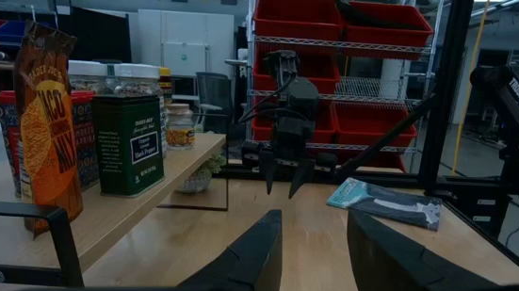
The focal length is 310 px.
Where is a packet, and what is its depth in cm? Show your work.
Pixel: (50, 187)
Endpoints: (20, 122), (72, 120)
Size in pixels = sqrt((72 - 20)^2 + (122 - 120)^2) = 52 px
True size: about 3.1 cm
Depth = focal length * true size / size in pixels = 310 * 3.1 / 52 = 18.5 cm
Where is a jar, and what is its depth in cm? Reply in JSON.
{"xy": [180, 128], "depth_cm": 40.4}
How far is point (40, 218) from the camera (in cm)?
14.7
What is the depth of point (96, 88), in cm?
30.3
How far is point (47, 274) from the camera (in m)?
0.15
